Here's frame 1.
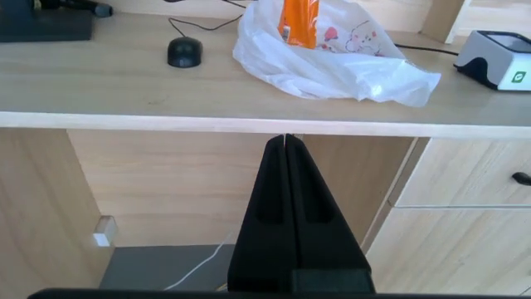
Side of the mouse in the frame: left.
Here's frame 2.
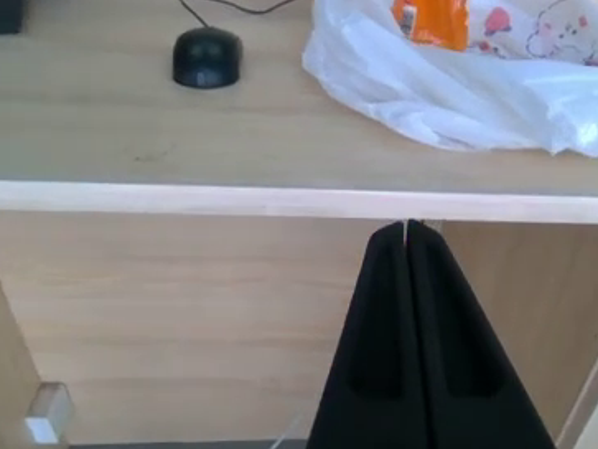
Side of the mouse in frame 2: left.
